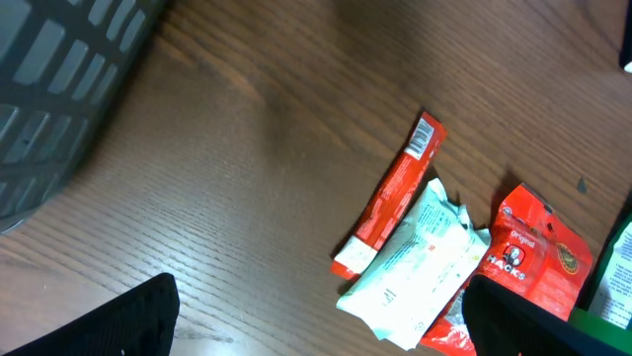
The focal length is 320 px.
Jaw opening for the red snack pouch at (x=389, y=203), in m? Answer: Approximately 0.028 meters.
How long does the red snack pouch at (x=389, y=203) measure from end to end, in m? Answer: Approximately 0.155 meters.
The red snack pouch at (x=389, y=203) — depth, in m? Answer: Approximately 0.268 meters.
